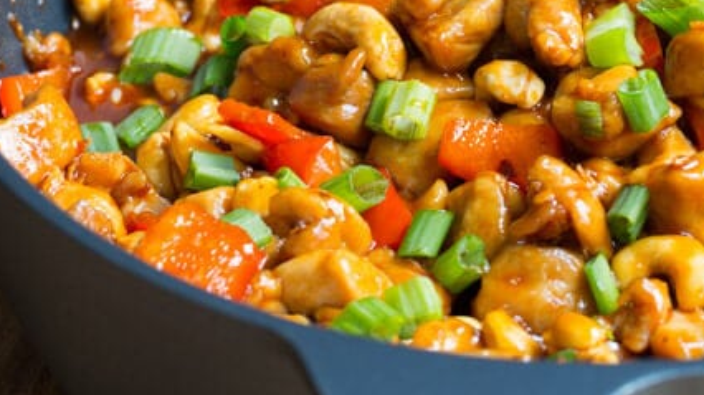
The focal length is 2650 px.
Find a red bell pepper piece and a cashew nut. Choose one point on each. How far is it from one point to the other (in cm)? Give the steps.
Red bell pepper piece: pixel (202, 250), depth ≈ 66.1 cm
Cashew nut: pixel (671, 266), depth ≈ 64.4 cm
Gap across the image ≈ 11.5 cm
Depth gap = 66.1 - 64.4 = 1.7 cm
Straight-line distance = √(gap across the image² + depth gap²) = √(11.5² + 1.7²) = 11.6 cm
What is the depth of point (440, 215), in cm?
67.4
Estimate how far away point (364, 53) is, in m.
0.714
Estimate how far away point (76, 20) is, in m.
0.795
